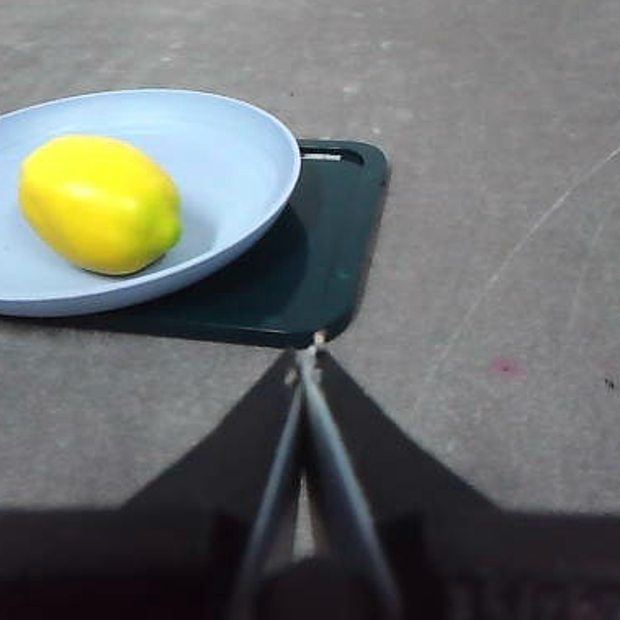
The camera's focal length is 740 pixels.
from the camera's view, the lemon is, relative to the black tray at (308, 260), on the left.
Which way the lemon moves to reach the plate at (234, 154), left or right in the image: right.
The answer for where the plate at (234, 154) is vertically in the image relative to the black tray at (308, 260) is up.
